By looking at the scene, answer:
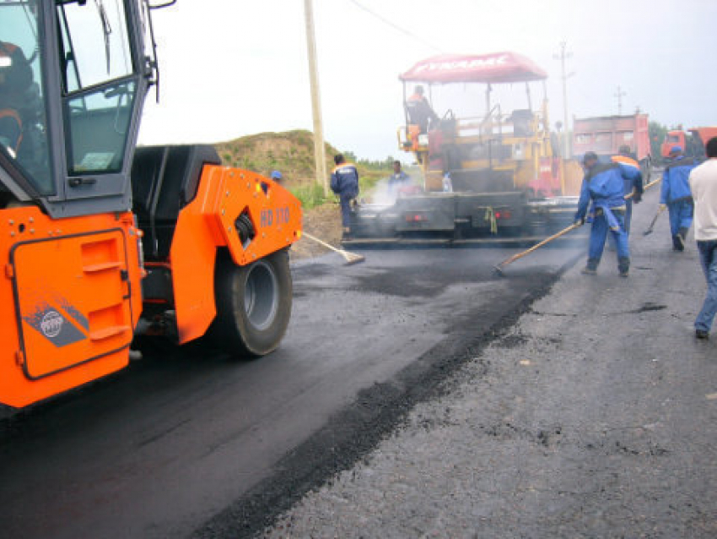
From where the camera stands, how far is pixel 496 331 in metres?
6.06

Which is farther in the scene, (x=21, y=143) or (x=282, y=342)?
(x=282, y=342)

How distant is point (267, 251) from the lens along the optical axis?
17.5ft

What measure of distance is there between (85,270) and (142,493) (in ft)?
3.80

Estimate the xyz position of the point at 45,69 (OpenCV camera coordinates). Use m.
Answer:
(-1.57, -1.00, 3.36)

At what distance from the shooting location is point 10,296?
3.02m

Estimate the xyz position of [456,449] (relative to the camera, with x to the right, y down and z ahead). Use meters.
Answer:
(0.53, 0.97, 3.62)

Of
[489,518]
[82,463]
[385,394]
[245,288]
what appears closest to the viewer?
[489,518]

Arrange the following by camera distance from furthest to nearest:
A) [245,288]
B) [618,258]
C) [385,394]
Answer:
[618,258] → [245,288] → [385,394]

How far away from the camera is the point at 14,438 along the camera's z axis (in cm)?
396

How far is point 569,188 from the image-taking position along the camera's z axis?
15859mm

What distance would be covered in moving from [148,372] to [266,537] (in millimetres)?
2691

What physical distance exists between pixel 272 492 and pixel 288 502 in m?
0.14

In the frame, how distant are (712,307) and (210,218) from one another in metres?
4.03

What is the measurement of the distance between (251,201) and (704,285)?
17.9ft

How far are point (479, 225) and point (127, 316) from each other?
846 cm

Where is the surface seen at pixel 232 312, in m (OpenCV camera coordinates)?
(-0.94, 0.32, 5.01)

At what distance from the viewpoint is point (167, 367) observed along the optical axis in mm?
5301

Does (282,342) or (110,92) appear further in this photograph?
(282,342)

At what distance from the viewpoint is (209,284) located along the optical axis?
4.68m

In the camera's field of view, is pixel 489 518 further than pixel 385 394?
No

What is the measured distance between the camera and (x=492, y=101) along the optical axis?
1409 centimetres

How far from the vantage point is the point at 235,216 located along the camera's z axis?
4.86m
